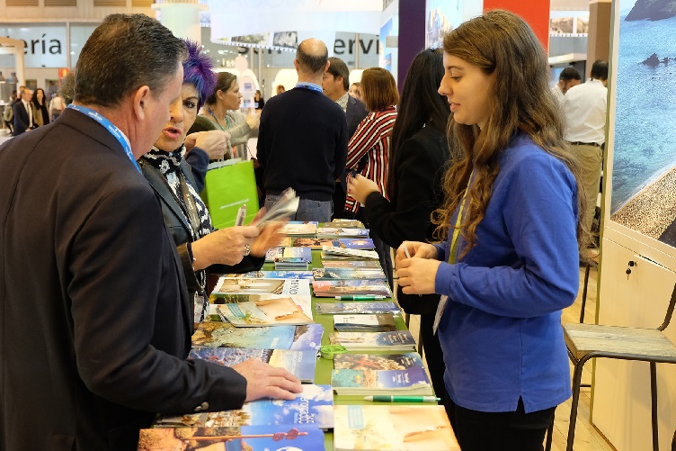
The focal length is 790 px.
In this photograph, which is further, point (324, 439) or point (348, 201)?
point (348, 201)

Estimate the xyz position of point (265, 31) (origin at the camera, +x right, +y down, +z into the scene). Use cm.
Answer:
(-116, -308, 1270)

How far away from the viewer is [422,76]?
266cm

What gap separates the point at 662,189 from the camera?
3046 mm

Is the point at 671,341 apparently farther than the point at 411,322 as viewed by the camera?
No

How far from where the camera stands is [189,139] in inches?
132

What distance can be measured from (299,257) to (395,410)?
4.77ft

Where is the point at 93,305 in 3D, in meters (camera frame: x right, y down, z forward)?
(-0.37, 0.12, 1.19)

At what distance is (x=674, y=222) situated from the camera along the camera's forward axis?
115 inches

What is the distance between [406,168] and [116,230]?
4.96 feet

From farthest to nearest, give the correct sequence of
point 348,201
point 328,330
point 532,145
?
point 348,201, point 328,330, point 532,145

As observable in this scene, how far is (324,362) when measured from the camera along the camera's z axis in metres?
1.81

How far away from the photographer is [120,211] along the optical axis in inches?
46.4

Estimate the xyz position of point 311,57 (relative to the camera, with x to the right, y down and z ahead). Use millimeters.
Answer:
(-156, -985, 4667)

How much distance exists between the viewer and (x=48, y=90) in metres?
22.2

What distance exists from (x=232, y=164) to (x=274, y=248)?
1.56 feet

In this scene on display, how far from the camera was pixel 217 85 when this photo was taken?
16.8 ft

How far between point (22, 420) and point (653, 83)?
2.68 m

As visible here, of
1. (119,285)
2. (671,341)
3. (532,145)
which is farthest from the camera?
(671,341)

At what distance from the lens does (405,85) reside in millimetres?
2717

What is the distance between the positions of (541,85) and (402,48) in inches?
304

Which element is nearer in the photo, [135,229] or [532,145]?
[135,229]

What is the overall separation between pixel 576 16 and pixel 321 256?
35.9ft
